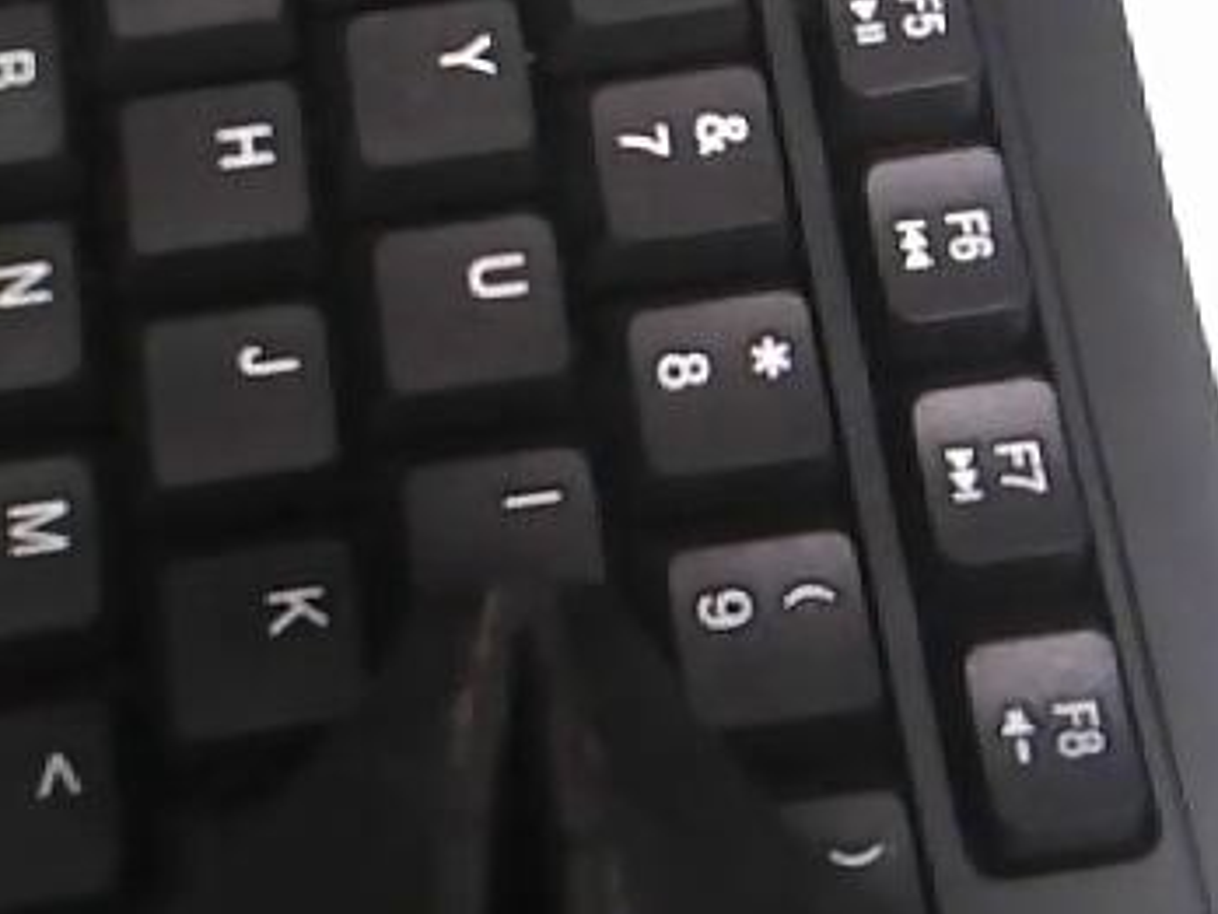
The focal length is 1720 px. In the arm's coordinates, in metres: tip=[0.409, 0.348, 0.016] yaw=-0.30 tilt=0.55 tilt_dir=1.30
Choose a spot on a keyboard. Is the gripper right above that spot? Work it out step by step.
Keyboard: at (187, 180)
Going straight down, the gripper lands at: (519, 797)
Offset right in the picture ~ -0.027 m
Offset up in the picture ~ 0.047 m
Picture right, in the arm's axes = (cos(yaw), sin(yaw)) = (cos(-0.30), sin(-0.30)) = (0.955, -0.296)
Picture up, in the arm's axes = (-sin(yaw), cos(yaw)) = (0.296, 0.955)
Move = offset right * picture right + offset up * picture up = -0.027 * (0.955, -0.296) + 0.047 * (0.296, 0.955) = (-0.012, 0.053) m
Target = tip + move = (0.409, 0.348) + (-0.012, 0.053) = (0.397, 0.401) m
Distance to move = sqrt((-0.012)**2 + 0.053**2) = 0.054 m
Lined up (within 0.02 m)? 0.054 >= 0.02, so no
